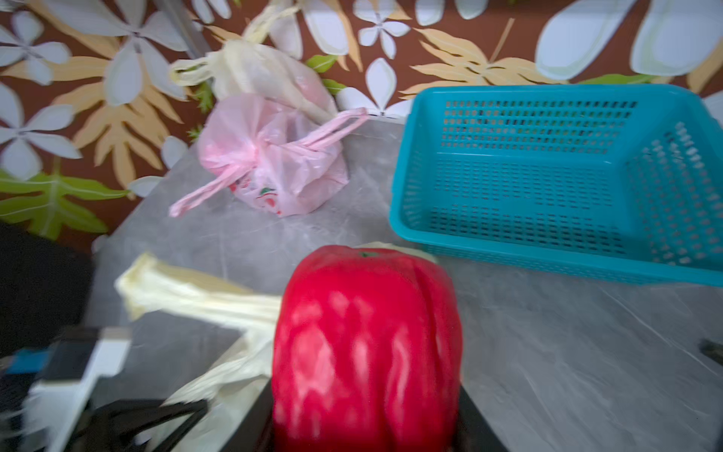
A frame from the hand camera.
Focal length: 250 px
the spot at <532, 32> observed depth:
0.37 m
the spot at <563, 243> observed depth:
0.36 m
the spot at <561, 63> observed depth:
0.38 m
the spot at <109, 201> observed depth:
0.56 m
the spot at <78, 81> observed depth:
0.47 m
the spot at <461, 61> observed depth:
0.43 m
